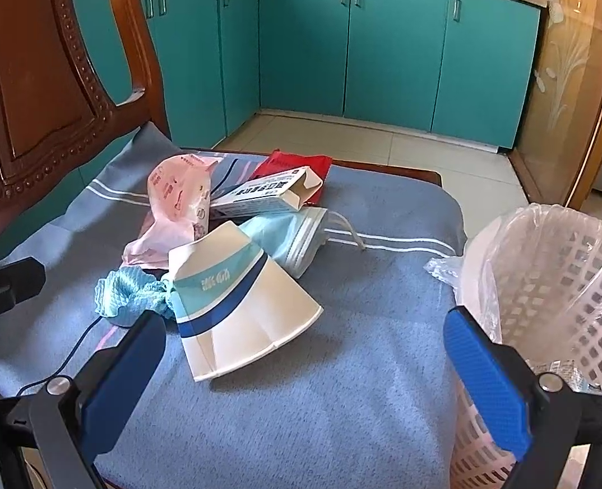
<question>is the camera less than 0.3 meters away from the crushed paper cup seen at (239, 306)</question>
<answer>yes</answer>
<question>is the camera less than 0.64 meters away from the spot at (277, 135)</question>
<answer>no</answer>
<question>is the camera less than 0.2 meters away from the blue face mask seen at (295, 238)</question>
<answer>no</answer>
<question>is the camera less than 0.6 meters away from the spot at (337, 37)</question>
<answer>no</answer>
